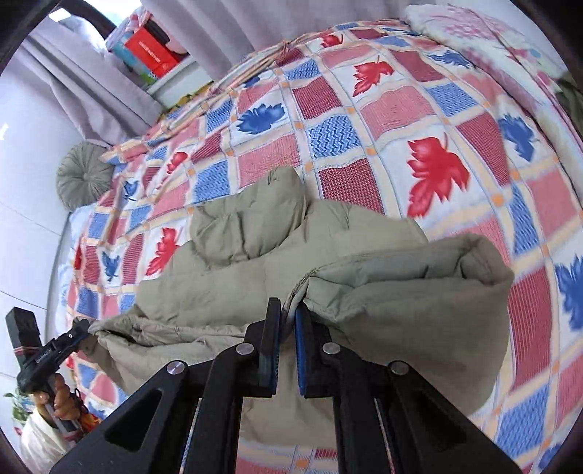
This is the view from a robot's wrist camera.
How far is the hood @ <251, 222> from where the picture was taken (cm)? It's roughly 33.8 centimeters from the lens.
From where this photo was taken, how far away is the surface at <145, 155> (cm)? Roughly 66.8 centimeters from the viewpoint.
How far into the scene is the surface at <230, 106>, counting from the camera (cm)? Roughly 55.6 centimeters.
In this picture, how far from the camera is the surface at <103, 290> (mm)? It's roughly 582 millimeters from the lens.
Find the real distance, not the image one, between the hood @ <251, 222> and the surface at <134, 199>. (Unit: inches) Roughly 22.0 inches in a straight line.
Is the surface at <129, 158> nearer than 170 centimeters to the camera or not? yes
